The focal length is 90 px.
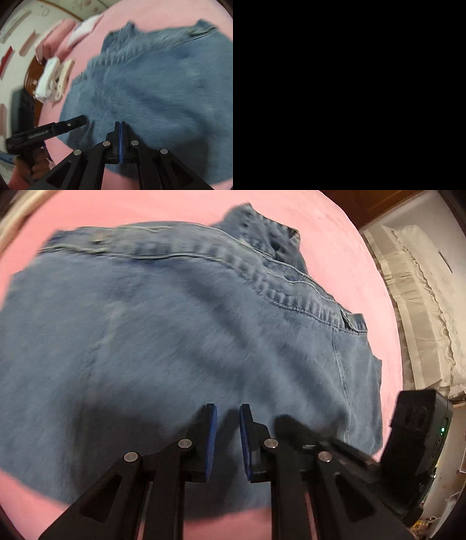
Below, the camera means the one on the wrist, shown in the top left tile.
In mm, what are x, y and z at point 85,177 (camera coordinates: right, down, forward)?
(-19, 51, 39)

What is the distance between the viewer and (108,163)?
0.210 feet

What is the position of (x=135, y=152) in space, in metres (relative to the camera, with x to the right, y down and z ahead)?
(0.017, 0.049, 0.069)

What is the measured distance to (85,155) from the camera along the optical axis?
64 mm

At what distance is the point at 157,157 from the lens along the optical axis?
0.060 metres

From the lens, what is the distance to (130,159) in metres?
0.063

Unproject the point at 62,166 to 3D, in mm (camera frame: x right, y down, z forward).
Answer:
(-41, 53, 45)

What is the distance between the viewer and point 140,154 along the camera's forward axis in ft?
0.201

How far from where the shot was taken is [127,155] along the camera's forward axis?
6.5 centimetres

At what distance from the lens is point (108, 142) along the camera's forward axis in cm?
7.8

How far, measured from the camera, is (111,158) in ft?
0.207

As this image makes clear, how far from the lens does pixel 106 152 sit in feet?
0.230

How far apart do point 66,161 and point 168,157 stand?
8.2 centimetres
